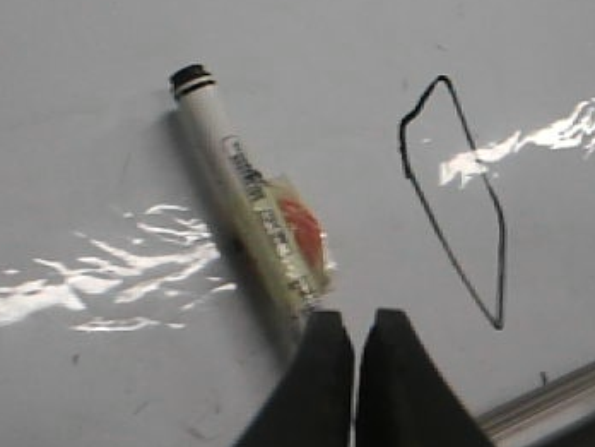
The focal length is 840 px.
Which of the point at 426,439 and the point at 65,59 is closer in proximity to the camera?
the point at 426,439

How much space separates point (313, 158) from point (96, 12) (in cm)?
9.5

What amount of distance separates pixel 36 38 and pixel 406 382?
0.241m

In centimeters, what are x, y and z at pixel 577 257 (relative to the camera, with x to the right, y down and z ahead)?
(11.9, 1.5, 35.5)

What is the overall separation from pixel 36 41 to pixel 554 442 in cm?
24.3

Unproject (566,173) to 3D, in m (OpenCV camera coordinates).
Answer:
(0.117, -0.021, 0.360)

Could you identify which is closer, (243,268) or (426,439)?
(426,439)

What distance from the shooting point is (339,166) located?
1.067 ft

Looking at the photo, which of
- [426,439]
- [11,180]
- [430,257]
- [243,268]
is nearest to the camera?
[426,439]

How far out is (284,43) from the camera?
325 millimetres

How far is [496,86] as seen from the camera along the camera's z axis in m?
0.355

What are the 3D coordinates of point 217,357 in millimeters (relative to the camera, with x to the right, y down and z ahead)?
(-27, 45, 300)

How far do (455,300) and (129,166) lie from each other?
13.6 centimetres

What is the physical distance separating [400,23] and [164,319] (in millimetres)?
153

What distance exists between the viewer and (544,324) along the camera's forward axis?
0.345 meters

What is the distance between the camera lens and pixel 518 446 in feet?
1.072

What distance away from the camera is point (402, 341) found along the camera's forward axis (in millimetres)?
103

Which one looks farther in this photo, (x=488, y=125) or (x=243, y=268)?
(x=488, y=125)

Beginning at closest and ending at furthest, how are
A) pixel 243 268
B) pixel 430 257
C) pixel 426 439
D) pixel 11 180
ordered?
pixel 426 439 < pixel 11 180 < pixel 243 268 < pixel 430 257

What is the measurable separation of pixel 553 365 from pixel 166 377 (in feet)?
0.508

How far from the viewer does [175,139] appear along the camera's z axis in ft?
1.003

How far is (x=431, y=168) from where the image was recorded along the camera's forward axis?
339mm

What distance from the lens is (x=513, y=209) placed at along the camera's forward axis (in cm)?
34.8
